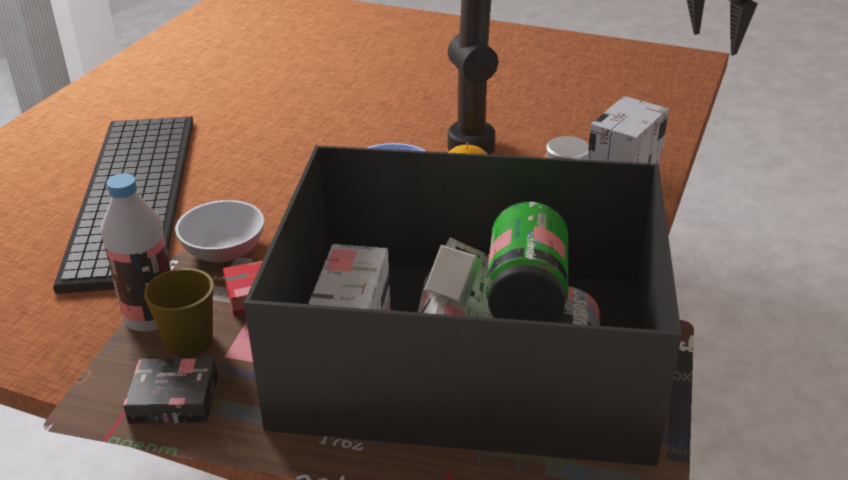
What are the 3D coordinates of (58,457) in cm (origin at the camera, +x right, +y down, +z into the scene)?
(-74.4, 44.3, 194.7)

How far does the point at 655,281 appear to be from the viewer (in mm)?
1017

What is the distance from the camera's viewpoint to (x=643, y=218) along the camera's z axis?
44.45 inches

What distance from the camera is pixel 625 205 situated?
112.2cm

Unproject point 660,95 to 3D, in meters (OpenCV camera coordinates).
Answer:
(0.397, -0.242, 1.606)

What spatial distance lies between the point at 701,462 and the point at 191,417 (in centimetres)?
124.2

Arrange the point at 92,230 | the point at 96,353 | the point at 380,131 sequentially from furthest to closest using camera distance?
the point at 380,131 > the point at 92,230 > the point at 96,353

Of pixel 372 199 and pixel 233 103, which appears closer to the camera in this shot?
pixel 372 199

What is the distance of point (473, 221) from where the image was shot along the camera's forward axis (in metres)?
1.163

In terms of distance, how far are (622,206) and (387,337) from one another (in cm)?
37.6

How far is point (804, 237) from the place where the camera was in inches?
100.22

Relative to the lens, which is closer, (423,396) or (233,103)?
(423,396)

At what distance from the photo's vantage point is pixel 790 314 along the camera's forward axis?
2.285m

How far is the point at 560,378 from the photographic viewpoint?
0.895 meters

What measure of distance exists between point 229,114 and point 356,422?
2.504ft

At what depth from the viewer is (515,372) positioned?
898 mm

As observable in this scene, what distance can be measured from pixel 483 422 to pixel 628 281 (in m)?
0.336
